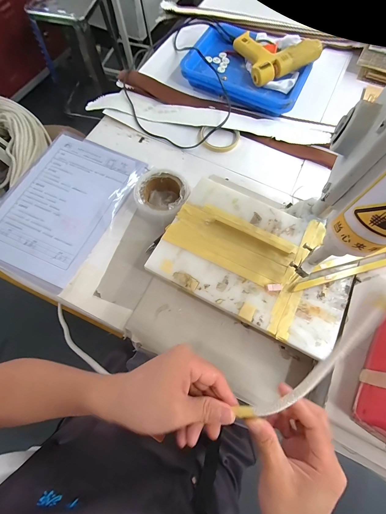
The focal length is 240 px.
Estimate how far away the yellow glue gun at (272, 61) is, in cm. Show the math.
Edges: (232, 46), (323, 46)
Actual span ≈ 22.1 cm
Span in the image = 323 − 232 = 91 px
Depth = focal length × actual span / span in the image = 240 × 22.1 / 91 = 58.3 cm
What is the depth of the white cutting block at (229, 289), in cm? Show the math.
Edges: (162, 235), (339, 327)
Actual span ≈ 31.6 cm
Span in the image = √((339 − 162)² + (327 − 235)²) = 199 px
Depth = focal length × actual span / span in the image = 240 × 31.6 / 199 = 38.1 cm
